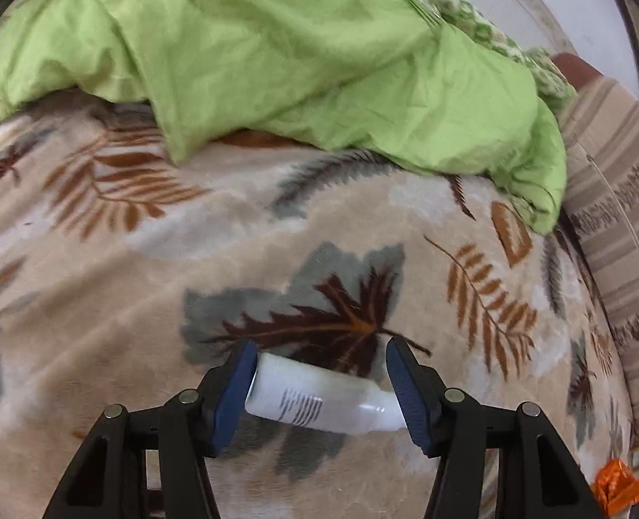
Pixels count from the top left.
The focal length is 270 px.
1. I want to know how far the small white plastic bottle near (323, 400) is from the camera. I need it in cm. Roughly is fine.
Somewhere near 11 cm.
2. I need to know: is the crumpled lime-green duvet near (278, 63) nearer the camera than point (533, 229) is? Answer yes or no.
Yes
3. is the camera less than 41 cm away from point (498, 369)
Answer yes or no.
Yes
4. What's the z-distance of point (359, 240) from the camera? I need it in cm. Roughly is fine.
Estimated at 20 cm.
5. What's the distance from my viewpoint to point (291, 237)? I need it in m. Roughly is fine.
I'd estimate 0.18 m.
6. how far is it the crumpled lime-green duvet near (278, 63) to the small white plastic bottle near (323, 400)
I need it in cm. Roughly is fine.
23 cm
